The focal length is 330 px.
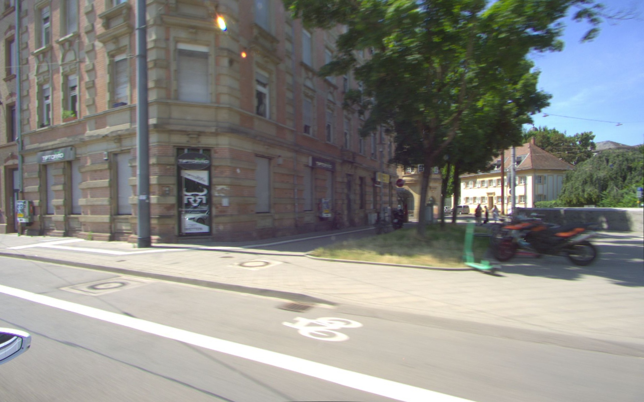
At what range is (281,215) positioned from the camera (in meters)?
15.1

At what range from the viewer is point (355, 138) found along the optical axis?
23461 millimetres

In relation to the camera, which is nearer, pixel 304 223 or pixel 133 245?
pixel 133 245

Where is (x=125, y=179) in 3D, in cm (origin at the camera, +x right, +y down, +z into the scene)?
(-772, -106, 1294)

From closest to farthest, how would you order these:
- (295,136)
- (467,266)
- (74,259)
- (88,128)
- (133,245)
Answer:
(467,266) < (74,259) < (133,245) < (88,128) < (295,136)

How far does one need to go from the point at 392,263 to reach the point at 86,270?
7.40 m

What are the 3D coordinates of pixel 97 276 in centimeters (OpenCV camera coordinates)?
(-490, 147, 718)

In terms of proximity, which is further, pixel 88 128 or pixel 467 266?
pixel 88 128

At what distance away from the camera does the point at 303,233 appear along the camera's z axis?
1693 cm

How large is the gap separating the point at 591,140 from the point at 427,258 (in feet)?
313

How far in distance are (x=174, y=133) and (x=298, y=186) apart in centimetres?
653

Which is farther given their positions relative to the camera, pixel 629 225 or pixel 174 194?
pixel 629 225

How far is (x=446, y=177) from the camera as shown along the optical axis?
55.8ft

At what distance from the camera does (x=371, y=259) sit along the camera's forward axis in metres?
8.43

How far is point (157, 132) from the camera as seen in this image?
11595 mm

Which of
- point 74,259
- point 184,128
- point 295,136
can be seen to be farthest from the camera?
point 295,136

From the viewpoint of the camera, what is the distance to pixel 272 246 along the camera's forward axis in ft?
37.3

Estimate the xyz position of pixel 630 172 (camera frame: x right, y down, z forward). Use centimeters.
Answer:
(4138, -447, 4425)

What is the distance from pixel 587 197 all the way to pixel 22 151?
60.2 meters

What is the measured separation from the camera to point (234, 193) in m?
12.6

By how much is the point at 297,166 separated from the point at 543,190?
55.8m

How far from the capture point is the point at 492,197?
213ft

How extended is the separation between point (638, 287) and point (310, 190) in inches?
560
